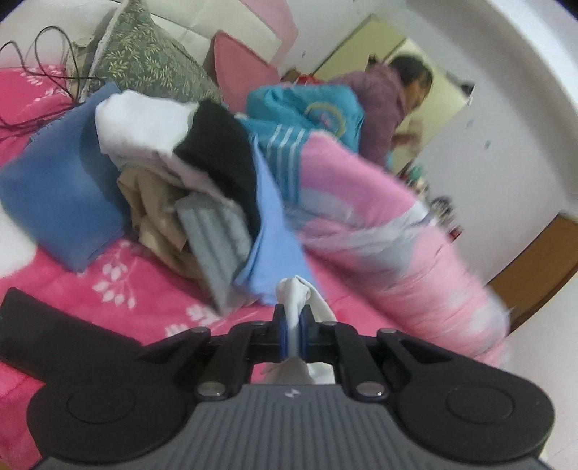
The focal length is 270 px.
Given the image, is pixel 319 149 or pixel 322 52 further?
pixel 322 52

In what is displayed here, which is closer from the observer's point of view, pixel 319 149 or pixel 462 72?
pixel 319 149

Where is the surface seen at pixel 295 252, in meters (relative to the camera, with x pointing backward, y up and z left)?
(-0.563, -0.010, -0.009)

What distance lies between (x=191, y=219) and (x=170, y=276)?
8.8cm

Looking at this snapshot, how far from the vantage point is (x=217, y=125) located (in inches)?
11.88

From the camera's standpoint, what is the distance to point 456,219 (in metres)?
2.247

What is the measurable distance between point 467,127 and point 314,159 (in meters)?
2.292

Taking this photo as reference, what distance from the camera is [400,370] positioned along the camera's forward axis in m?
0.070

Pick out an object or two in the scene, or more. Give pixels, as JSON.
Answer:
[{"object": "blue cloth", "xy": [275, 231]}]

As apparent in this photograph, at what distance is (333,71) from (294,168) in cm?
174.3

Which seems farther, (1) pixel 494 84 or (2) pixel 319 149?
(1) pixel 494 84

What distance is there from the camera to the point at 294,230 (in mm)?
621

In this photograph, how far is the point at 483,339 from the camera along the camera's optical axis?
72.2 centimetres

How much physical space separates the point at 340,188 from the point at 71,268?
0.519m

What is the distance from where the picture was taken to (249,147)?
352 mm

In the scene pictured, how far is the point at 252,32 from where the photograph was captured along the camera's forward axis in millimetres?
867

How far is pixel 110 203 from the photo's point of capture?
0.906ft

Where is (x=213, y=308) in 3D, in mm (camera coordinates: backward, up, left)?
(-342, -80, 103)
